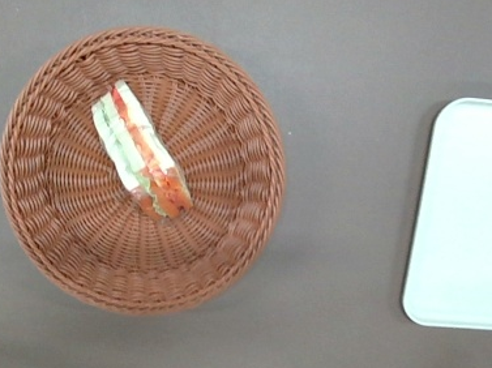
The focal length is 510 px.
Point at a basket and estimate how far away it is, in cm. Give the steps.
Pixel: (55, 229)
Edges: (142, 28), (142, 313)
Span in the image = 313 − 28 = 285 px
True span ≈ 28.9 cm
Depth = focal length × true span ÷ span in the image = 510 × 28.9 ÷ 285 = 51.7 cm
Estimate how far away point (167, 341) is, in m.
0.618
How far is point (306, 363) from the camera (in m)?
0.628
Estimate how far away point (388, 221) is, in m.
0.588
